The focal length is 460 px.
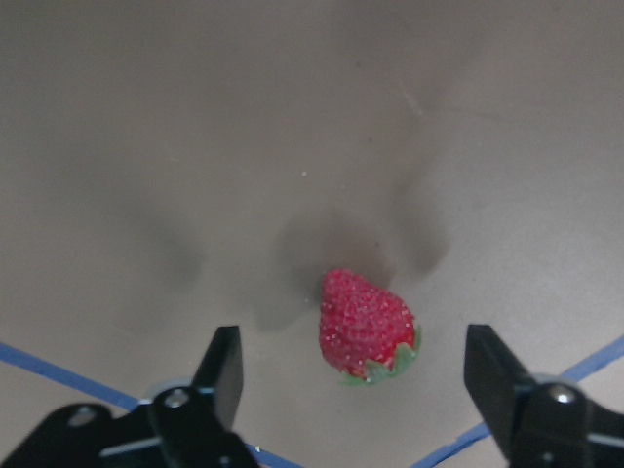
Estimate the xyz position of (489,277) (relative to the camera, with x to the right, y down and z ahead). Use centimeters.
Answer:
(5.8, 1.5, 15.7)

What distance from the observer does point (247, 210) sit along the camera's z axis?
0.142 m

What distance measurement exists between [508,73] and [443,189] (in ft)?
0.119

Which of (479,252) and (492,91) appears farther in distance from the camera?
(479,252)

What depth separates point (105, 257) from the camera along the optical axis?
0.152 m

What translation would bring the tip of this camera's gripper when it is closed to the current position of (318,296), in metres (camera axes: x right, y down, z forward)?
(-0.012, -0.016, 0.003)

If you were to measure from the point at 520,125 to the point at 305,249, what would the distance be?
0.074 m

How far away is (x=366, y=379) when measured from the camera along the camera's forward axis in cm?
14.5

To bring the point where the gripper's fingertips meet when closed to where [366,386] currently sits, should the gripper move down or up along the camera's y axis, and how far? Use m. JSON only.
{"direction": "down", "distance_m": 0.025}

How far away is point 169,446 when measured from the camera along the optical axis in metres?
0.084

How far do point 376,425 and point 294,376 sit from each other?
48 millimetres

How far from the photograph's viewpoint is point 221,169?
5.30 inches

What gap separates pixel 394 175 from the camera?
135mm

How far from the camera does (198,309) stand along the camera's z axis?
0.165 meters

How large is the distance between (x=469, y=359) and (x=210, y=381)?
0.083 meters

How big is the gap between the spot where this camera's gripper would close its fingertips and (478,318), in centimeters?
4.8

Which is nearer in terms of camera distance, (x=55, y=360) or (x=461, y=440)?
(x=55, y=360)

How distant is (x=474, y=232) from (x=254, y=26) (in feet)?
0.294

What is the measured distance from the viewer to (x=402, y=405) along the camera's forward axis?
7.64 inches

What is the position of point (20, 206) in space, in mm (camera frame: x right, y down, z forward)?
(-93, -8, 142)

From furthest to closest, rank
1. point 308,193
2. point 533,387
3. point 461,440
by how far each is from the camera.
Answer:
point 461,440 → point 308,193 → point 533,387

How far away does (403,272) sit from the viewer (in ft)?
0.511

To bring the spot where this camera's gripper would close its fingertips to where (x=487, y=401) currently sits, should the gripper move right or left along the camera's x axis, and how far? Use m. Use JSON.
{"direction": "right", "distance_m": 0.037}

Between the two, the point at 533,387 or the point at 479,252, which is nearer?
the point at 533,387

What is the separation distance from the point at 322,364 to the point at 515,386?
0.085 meters

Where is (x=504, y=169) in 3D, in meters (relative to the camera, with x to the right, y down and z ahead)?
(0.054, -0.019, 0.134)

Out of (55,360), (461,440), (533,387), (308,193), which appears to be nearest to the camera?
(533,387)
